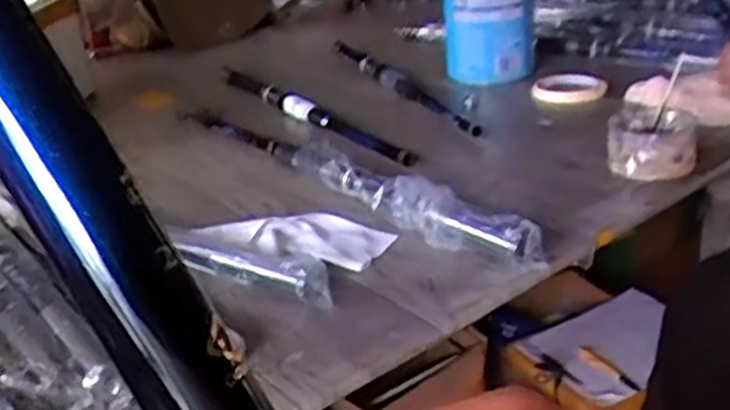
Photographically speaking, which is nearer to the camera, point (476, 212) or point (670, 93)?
point (476, 212)

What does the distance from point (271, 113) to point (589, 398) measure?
0.67 meters

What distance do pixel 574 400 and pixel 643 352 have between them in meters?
0.21

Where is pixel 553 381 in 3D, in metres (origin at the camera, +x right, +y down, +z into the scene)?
(0.313, 0.293, 1.300)

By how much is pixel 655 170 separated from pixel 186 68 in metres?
0.72

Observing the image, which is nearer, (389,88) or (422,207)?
(422,207)

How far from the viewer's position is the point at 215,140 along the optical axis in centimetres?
95.4

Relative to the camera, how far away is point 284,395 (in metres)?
0.51

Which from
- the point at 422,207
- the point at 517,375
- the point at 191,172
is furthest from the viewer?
the point at 517,375

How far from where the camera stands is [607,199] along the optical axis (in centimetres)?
71.9

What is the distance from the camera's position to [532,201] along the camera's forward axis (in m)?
0.75

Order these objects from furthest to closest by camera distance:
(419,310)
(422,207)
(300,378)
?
(422,207), (419,310), (300,378)

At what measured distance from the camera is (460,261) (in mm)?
654

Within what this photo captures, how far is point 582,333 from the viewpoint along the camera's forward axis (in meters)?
1.42

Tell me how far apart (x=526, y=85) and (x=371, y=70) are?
0.25 m

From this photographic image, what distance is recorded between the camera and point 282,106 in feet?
3.35

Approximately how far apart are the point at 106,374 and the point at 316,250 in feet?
0.72

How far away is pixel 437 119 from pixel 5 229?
0.49 meters

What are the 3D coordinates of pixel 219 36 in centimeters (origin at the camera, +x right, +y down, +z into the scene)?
(-27.1, -31.5, 146.1)

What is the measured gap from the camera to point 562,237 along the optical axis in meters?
0.67

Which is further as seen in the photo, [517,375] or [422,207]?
[517,375]

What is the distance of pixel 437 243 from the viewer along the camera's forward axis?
670 mm

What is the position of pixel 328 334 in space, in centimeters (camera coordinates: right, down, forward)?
(-2.7, 9.5, 57.4)
